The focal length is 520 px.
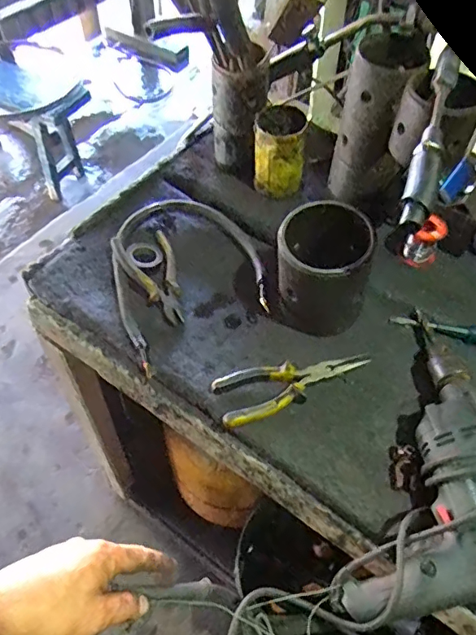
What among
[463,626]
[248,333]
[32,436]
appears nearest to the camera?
[463,626]

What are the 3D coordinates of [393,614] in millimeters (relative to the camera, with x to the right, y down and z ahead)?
(143, 272, 459)

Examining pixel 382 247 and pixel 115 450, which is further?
pixel 115 450

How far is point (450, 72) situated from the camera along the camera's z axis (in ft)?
1.820

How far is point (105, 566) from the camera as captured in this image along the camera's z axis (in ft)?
1.341

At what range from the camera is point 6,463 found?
130.2 centimetres

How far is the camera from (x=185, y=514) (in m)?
1.206

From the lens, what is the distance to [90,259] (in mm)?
744

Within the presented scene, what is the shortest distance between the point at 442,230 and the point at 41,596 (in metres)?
0.608

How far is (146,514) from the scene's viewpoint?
1.212 meters

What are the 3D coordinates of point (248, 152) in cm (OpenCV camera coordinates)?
(1.6, -24.1, 77.2)

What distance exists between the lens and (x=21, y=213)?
6.680 feet

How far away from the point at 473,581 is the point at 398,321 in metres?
0.313

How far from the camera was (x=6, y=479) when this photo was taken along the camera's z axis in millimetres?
1279

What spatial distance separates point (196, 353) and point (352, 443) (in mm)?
218

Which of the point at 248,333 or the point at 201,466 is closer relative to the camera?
the point at 248,333

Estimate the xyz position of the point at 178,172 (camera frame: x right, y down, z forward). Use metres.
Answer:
(-0.095, -0.231, 0.838)

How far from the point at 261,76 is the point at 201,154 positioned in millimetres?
179

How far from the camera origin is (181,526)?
1206 millimetres

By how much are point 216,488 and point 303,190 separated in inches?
20.98

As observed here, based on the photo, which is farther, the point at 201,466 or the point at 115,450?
the point at 115,450

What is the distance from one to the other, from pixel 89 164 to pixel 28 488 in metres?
1.407

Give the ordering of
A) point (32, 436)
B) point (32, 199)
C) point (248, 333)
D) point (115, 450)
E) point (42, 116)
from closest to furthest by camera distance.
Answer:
point (248, 333) → point (115, 450) → point (32, 436) → point (42, 116) → point (32, 199)
